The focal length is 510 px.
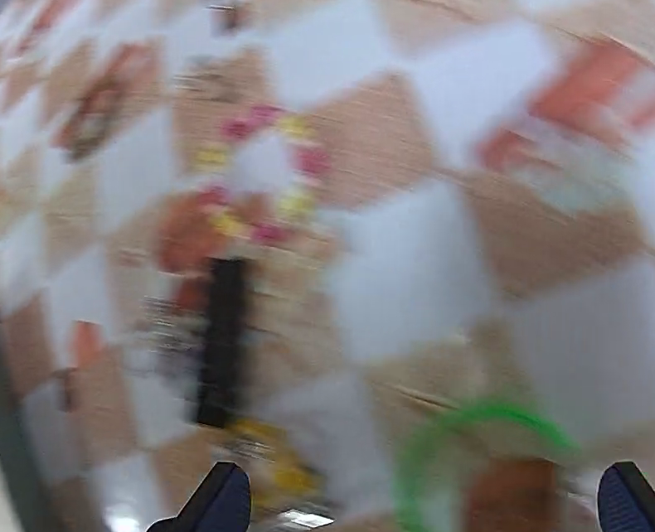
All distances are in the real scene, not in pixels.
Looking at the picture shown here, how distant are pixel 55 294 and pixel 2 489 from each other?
6.44 inches

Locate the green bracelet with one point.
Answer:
(482, 495)

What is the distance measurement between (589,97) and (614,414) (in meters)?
0.138

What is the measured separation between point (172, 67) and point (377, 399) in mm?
241

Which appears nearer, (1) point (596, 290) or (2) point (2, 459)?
(1) point (596, 290)

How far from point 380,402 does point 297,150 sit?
0.418 feet

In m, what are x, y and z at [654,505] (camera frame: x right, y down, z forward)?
(0.062, 0.046, 0.076)

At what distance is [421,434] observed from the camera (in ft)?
0.657

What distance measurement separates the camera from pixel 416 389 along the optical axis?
0.671 feet

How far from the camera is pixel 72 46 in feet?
1.204

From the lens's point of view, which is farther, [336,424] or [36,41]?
[36,41]

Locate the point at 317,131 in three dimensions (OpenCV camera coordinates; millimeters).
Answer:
(-7, -67, 248)

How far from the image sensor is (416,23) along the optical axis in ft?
0.782

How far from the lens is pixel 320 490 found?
214mm

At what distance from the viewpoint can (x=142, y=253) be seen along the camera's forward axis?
28.1 centimetres

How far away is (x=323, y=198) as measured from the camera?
23.9 centimetres

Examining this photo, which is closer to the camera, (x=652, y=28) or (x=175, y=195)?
(x=652, y=28)

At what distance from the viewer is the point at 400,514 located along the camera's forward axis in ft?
0.647
